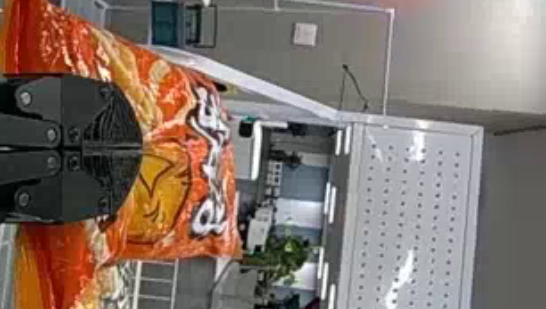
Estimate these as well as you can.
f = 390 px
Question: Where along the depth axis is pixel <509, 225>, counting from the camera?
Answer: 260.5 cm or so.

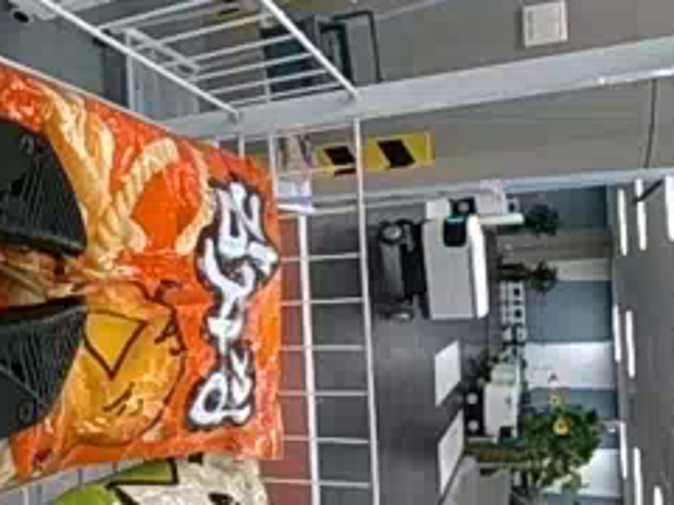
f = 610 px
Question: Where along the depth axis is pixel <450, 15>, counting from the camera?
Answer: 201.0 cm or so.

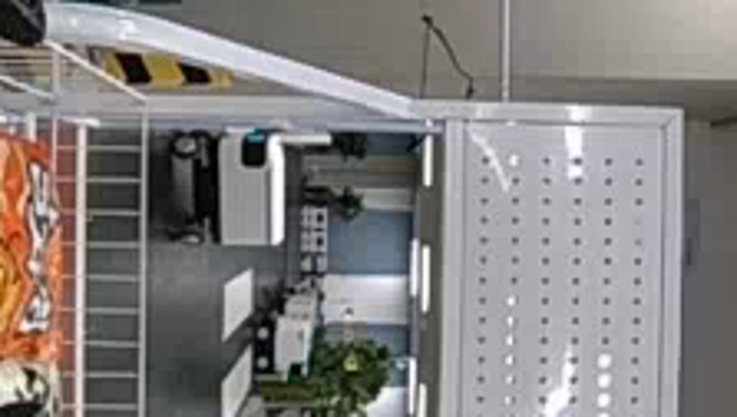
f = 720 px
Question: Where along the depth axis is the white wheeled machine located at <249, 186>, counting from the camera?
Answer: 468.2 cm or so.

